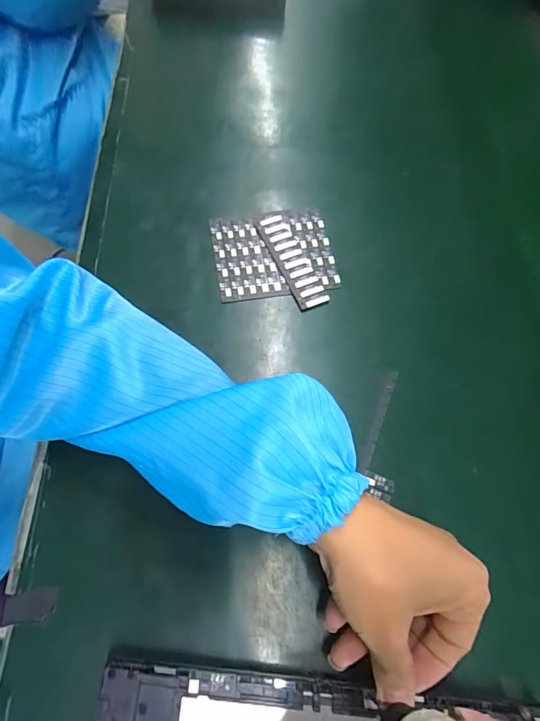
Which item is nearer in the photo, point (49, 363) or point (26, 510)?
point (49, 363)

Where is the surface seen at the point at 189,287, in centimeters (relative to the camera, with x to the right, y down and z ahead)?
(-6.8, -5.9, 33.5)

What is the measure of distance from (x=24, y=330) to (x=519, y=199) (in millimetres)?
1413

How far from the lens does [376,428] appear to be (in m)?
0.29

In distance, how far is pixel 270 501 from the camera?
18.3 centimetres

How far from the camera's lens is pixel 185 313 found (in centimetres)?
32.5

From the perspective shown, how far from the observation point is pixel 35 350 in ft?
0.75

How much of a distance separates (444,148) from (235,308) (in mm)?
1092

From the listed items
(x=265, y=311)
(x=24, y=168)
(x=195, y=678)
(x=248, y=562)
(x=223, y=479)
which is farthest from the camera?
(x=24, y=168)

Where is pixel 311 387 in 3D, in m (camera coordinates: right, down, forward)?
(0.022, 0.016, 0.224)

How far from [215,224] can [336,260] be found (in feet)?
0.36

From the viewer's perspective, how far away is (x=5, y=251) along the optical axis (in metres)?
0.24

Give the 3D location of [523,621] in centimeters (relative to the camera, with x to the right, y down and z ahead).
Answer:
(15.2, 15.8, 24.8)

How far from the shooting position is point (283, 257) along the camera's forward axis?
354mm

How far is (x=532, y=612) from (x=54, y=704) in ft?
0.95

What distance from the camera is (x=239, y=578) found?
0.24 meters

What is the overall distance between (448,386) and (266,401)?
7.20 inches

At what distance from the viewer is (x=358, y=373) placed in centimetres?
31.5

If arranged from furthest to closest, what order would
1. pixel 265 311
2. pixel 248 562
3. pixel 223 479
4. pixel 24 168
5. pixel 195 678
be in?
pixel 24 168, pixel 265 311, pixel 248 562, pixel 195 678, pixel 223 479

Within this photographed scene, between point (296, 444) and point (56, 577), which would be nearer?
point (296, 444)

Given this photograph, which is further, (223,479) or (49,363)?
(49,363)

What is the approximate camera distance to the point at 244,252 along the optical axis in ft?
1.17

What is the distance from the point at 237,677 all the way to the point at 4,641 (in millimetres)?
140
